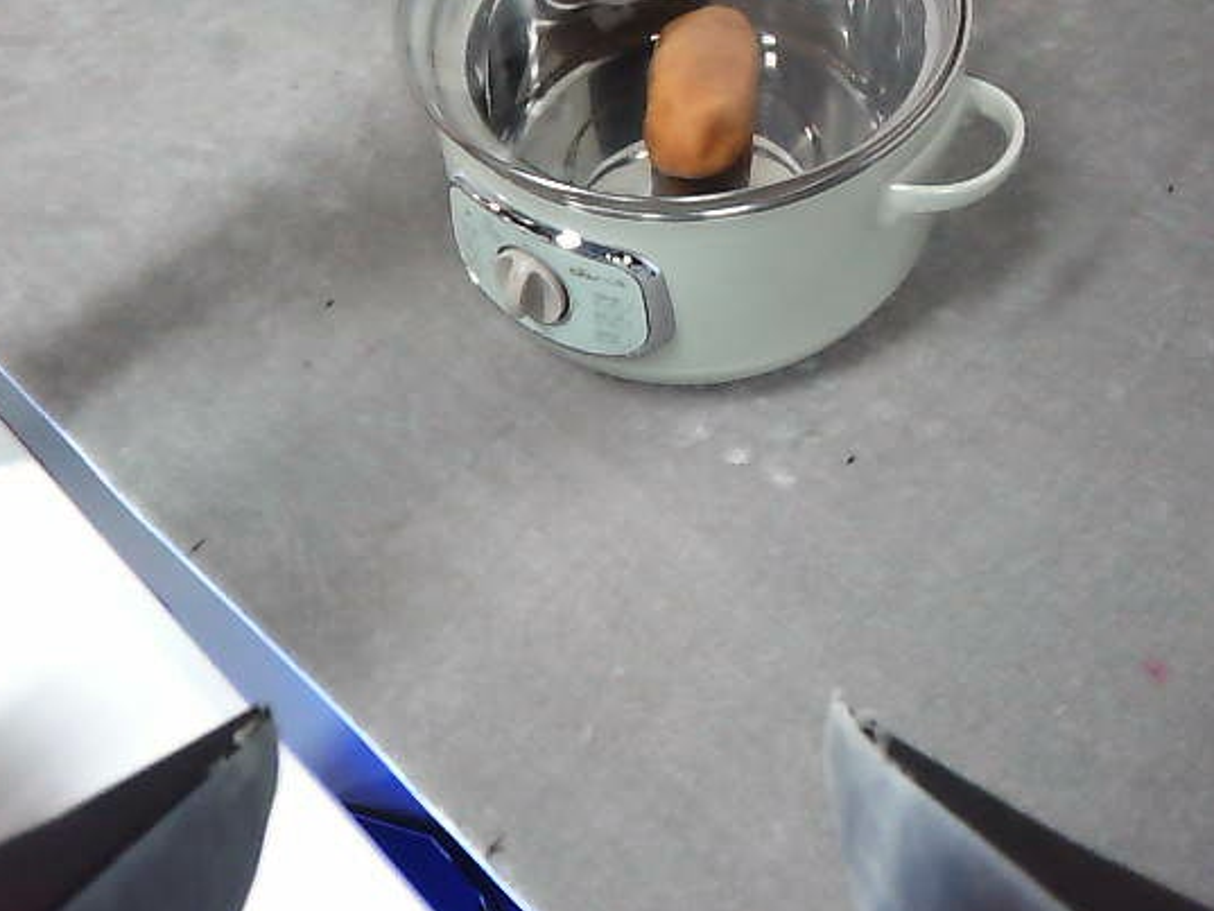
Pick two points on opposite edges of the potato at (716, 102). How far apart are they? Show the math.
Actual size ≈ 5.1 cm
Opposite edges: (647, 96), (755, 106)
Size in pixels = √((755 - 647)² + (106 - 96)²) = 108 px
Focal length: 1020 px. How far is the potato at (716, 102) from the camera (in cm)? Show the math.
Distance = focal length × actual size / size in pixels = 1020 × 5.1 / 108 = 48.2 cm
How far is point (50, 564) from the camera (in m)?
0.52
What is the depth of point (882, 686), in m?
0.45
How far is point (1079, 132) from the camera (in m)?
0.56
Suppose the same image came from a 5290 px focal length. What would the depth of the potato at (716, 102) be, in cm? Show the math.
Distance = focal length × actual size / size in pixels = 5290 × 5.1 / 108 = 249.8 cm
